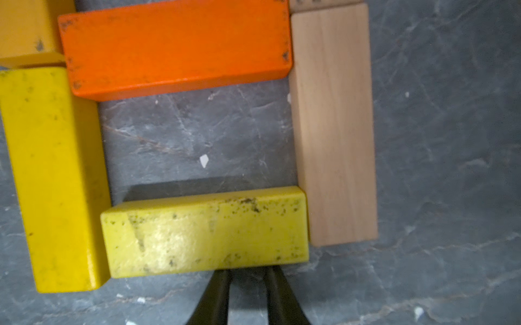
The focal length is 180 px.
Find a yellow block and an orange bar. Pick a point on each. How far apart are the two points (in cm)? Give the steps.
Yellow block: at (51, 122), depth ≈ 7.6 cm
Orange bar: at (180, 45), depth ≈ 7.3 cm
Gap across the image ≈ 6.1 cm
Depth gap = 7.6 - 7.3 = 0.3 cm
Distance = √(gap across the image² + depth gap²) = √(6.1² + 0.3²) = 6.1 cm
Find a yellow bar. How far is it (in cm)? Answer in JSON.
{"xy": [37, 37], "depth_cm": 7.2}
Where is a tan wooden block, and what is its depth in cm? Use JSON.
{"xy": [330, 76], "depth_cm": 7.3}
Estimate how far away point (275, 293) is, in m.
0.071
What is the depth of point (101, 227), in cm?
8.6
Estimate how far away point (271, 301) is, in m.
0.082
